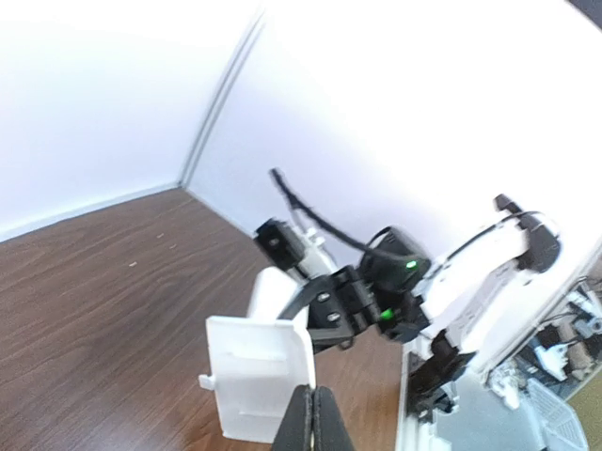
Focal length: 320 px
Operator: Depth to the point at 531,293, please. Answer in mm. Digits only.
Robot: 663
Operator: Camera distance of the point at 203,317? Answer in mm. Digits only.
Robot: 480
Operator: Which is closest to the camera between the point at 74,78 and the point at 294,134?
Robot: point at 74,78
